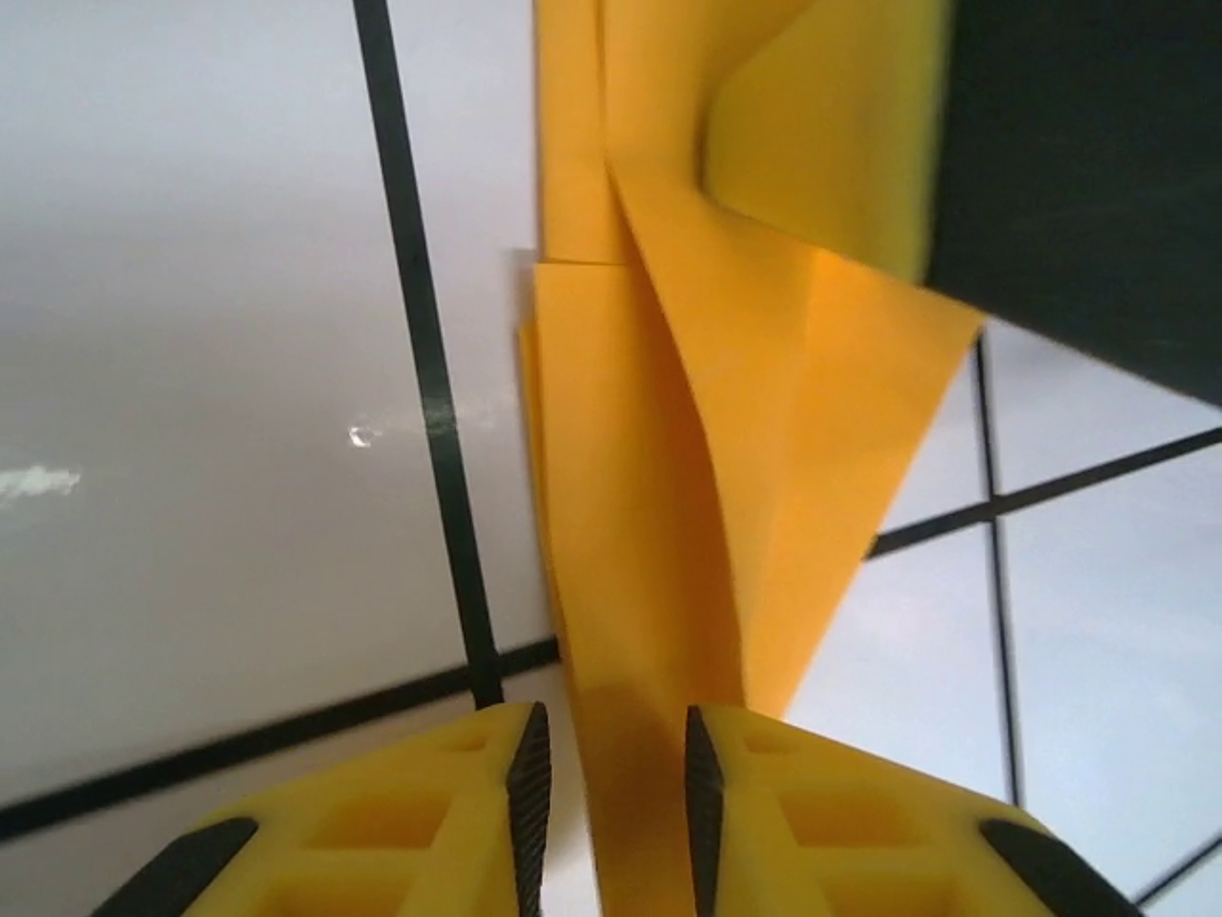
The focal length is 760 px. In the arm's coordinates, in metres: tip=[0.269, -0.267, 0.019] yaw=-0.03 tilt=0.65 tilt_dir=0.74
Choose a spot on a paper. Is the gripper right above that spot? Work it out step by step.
Paper: pixel (669, 478)
Spot straight below the gripper: (581, 711)
Offset right in the picture ~ 0.013 m
Offset up in the picture ~ 0.031 m
Picture right, in the arm's axes = (cos(yaw), sin(yaw)) = (cos(-0.03), sin(-0.03)) = (1.000, -0.030)
Picture up, in the arm's axes = (-sin(yaw), cos(yaw)) = (0.030, 1.000)
Move = offset right * picture right + offset up * picture up = 0.013 * (1.000, -0.030) + 0.031 * (0.030, 1.000) = (0.014, 0.031) m
Goal = tip + move = (0.269, -0.267) + (0.014, 0.031) = (0.283, -0.236) m
Length of the move = sqrt(0.014**2 + 0.031**2) = 0.034 m
Lined up (within 0.02 m)? 0.034 >= 0.02, so no
